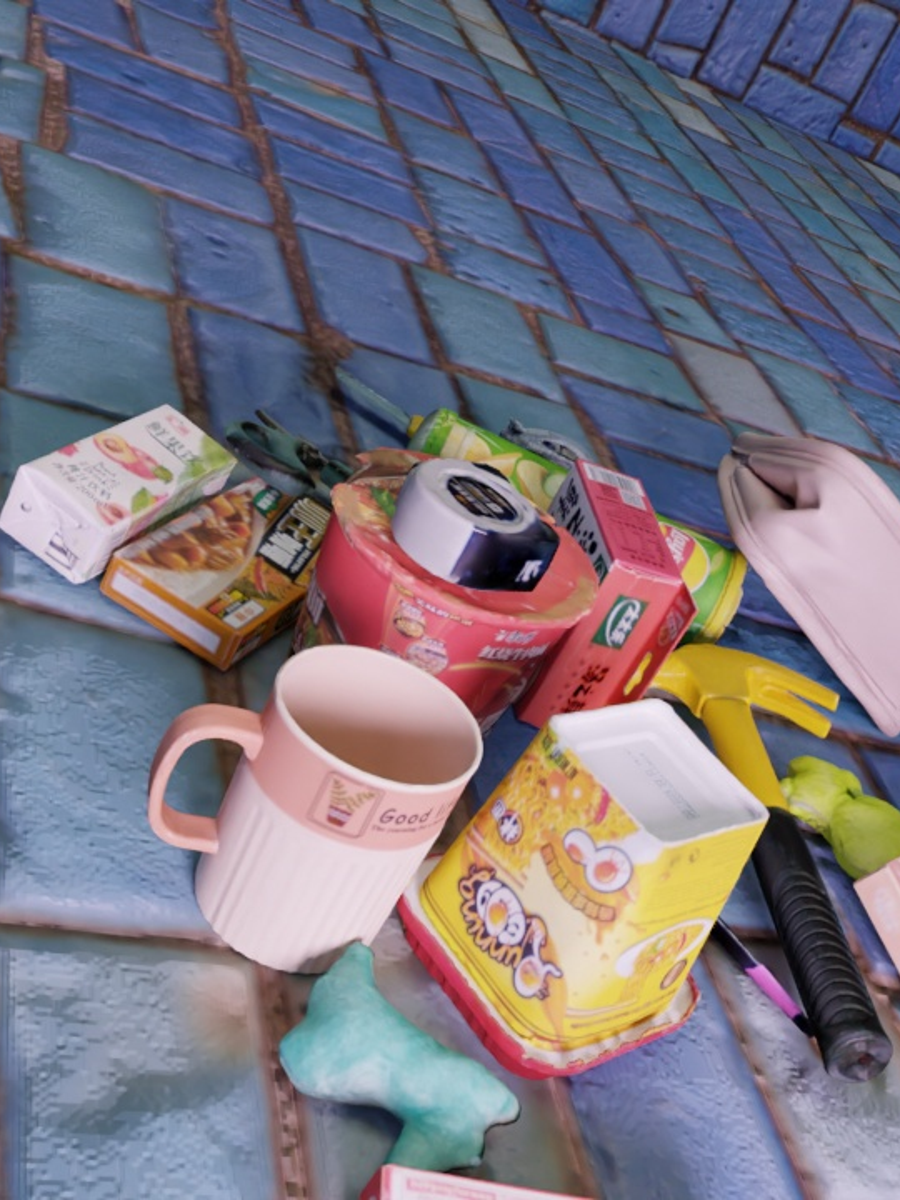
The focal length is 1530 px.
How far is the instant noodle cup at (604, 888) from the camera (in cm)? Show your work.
Edges: (712, 754), (478, 1038)
Physical size parallel to the image plane: about 15.2 cm
Size in pixels = sqrt((712 - 478)^2 + (1038 - 754)^2) = 368 px
Depth = focal length * physical size / size in pixels = 1530 * 15.2 / 368 = 63.2 cm
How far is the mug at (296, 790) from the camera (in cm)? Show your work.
Edges: (407, 662), (228, 946)
Physical size parallel to the image plane: about 13.1 cm
Size in pixels = sqrt((407 - 228)^2 + (946 - 662)^2) = 336 px
Depth = focal length * physical size / size in pixels = 1530 * 13.1 / 336 = 59.7 cm
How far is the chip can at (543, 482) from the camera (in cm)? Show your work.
Edges: (408, 417), (736, 614)
Physical size parallel to the image plane: about 23.6 cm
Size in pixels = sqrt((736 - 408)^2 + (614 - 417)^2) = 383 px
Depth = focal length * physical size / size in pixels = 1530 * 23.6 / 383 = 94.3 cm
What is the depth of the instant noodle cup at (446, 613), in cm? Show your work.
Edges: (331, 495), (592, 606)
Physical size parallel to the image plane: about 13.9 cm
Size in pixels = sqrt((592 - 331)^2 + (606 - 495)^2) = 284 px
Depth = focal length * physical size / size in pixels = 1530 * 13.9 / 284 = 74.9 cm
